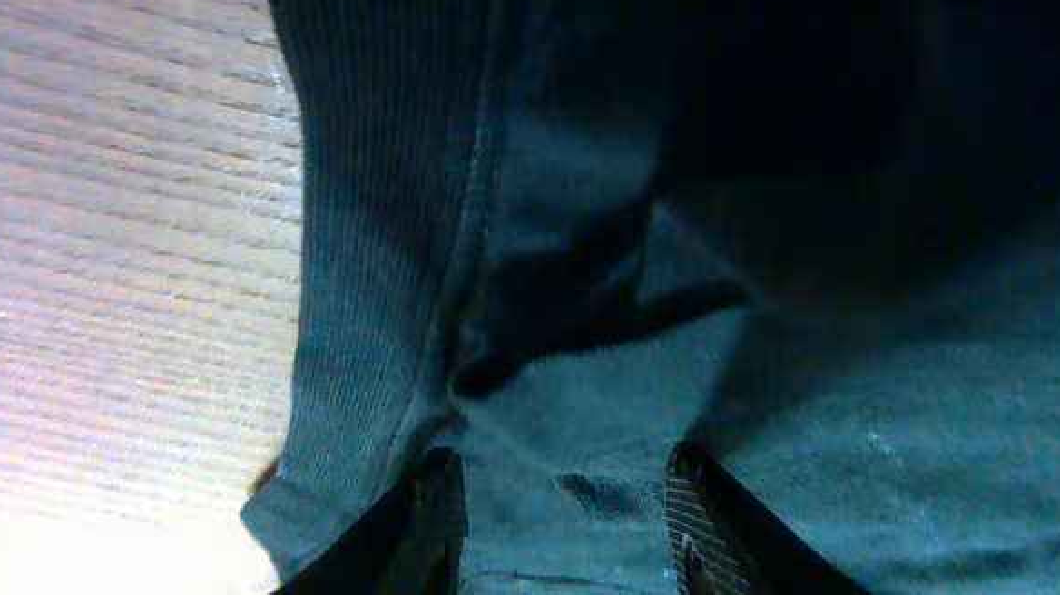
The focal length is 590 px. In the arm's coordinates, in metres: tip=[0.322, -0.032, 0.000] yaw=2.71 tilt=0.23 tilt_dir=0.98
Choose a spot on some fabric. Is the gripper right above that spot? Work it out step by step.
Fabric: at (725, 178)
Going straight down, the gripper lands at: (561, 436)
Offset right in the picture ≈ 0.019 m
Offset up in the picture ≈ 0.050 m
Picture right, in the arm's axes = (cos(yaw), sin(yaw)) = (cos(2.71), sin(2.71)) = (-0.908, 0.418)
Picture up, in the arm's axes = (-sin(yaw), cos(yaw)) = (-0.418, -0.908)
Move = offset right * picture right + offset up * picture up = 0.019 * (-0.908, 0.418) + 0.050 * (-0.418, -0.908) = (-0.038, -0.037) m
Goal = tip + move = (0.322, -0.032) + (-0.038, -0.037) = (0.284, -0.069) m
Length of the move = sqrt((-0.038)^2 + (-0.037)^2) = 0.053 m
Lined up (within 0.02 m)? 0.053 >= 0.02, so no
